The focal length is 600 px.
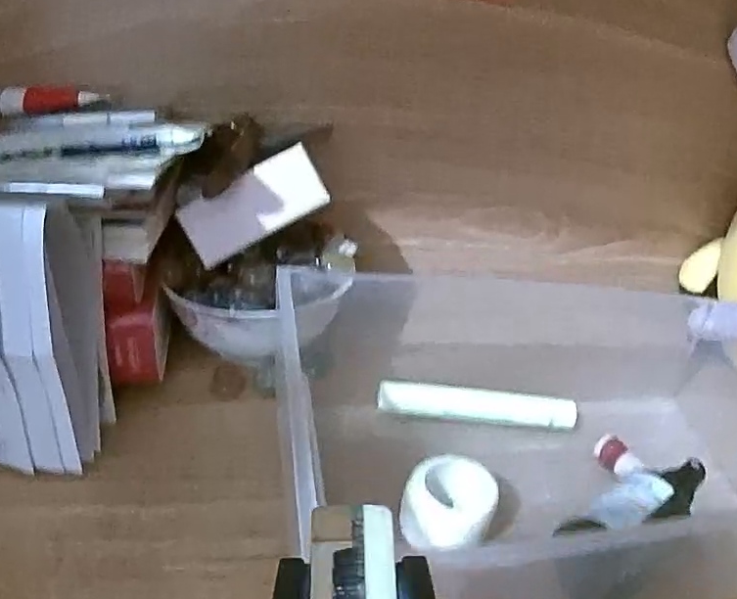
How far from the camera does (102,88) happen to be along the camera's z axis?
31.8 cm

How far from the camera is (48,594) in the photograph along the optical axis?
194mm

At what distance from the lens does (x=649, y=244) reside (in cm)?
43.8

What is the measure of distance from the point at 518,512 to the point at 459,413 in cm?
6.2

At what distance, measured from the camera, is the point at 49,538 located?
0.218m

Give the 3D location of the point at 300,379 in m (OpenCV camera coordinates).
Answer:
(-0.023, 0.027, 0.204)

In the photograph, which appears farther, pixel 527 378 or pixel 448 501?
pixel 527 378

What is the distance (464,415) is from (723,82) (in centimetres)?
32.4

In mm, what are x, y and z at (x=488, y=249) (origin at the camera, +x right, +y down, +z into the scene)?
(84, -37, 418)

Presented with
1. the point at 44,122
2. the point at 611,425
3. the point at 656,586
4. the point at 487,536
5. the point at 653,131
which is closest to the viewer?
the point at 656,586

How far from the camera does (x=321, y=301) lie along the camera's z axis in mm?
284

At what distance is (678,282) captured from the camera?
0.459 metres

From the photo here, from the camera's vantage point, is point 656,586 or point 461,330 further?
point 461,330

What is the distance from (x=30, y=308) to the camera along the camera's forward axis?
0.203 m

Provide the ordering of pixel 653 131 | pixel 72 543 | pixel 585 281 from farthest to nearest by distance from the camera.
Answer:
pixel 585 281, pixel 653 131, pixel 72 543

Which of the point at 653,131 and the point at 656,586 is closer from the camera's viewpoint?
the point at 656,586

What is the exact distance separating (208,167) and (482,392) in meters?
0.177

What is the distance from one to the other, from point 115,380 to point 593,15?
1.192 feet

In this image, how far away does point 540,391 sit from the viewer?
33.7 cm

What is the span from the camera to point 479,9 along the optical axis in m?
0.337

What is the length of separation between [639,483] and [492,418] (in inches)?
3.76

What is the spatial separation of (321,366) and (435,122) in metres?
0.173

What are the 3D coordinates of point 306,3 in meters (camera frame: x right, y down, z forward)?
(-0.034, -0.175, 0.320)
